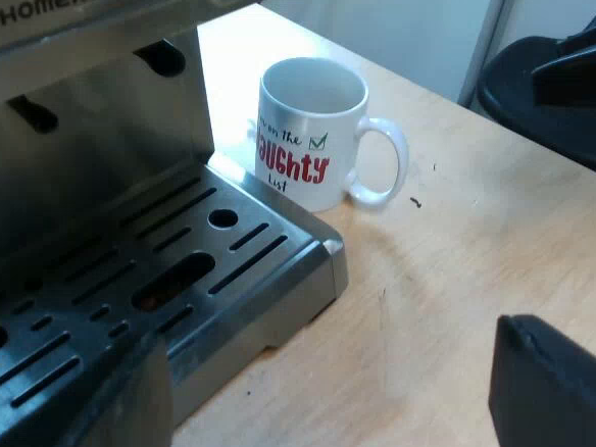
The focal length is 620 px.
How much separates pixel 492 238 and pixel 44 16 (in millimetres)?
394

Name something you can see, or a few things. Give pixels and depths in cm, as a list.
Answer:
- wooden table [467, 267]: 46.4 cm
- espresso machine [80, 104]: 33.5 cm

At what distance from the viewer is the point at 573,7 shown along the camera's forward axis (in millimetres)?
1157

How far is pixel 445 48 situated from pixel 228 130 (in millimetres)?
900

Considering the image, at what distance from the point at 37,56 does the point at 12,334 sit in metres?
0.187

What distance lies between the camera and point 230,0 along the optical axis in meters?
0.226

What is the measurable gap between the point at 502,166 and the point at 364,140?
0.416 feet

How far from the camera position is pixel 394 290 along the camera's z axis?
1.443 ft

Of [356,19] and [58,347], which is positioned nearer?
[58,347]

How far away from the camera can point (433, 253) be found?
1.545ft

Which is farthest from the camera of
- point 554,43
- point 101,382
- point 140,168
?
point 554,43

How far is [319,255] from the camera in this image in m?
0.380

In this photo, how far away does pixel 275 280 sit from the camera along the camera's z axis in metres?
0.360

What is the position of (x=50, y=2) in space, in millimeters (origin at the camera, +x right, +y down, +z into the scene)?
(-68, -60, 173)

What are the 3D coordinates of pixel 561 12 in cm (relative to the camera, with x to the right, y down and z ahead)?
(49.9, -39.9, 117.5)

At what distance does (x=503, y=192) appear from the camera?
1.752 ft

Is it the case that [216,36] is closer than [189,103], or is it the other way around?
[189,103]

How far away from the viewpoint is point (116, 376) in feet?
0.316
